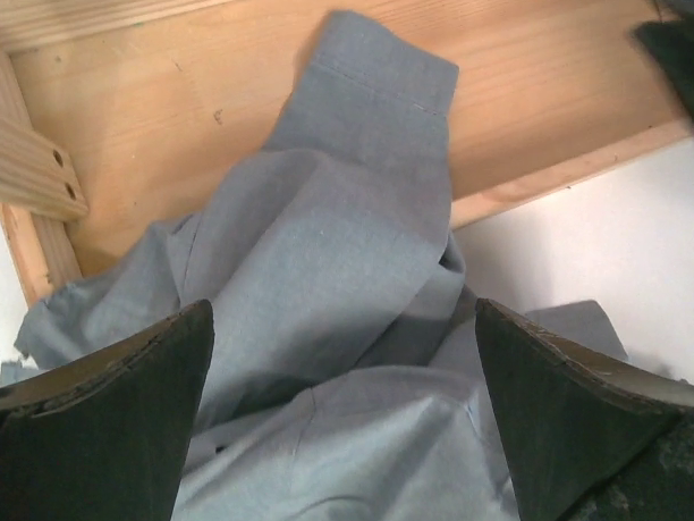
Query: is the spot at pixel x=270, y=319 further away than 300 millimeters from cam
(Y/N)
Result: N.
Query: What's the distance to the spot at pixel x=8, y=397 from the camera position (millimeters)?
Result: Close to 74 millimeters.
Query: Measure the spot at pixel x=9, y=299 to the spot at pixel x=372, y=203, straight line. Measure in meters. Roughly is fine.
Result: It comes to 0.25 meters.
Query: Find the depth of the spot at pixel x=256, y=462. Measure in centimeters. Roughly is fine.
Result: Somewhere near 20 centimeters.
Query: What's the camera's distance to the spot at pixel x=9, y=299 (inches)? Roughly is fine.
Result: Roughly 11 inches.
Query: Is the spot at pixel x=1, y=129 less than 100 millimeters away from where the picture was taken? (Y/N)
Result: N.
